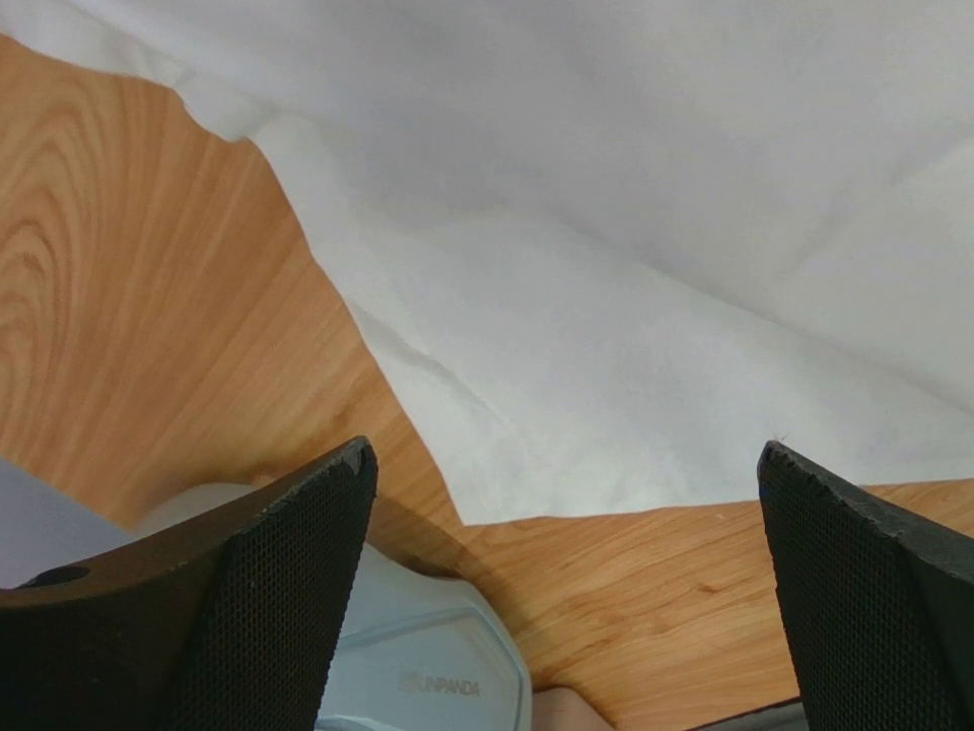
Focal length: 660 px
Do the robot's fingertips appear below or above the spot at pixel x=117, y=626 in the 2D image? Above
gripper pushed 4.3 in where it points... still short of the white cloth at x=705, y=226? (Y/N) N
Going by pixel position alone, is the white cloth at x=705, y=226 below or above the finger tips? Above
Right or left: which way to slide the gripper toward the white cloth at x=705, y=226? Right
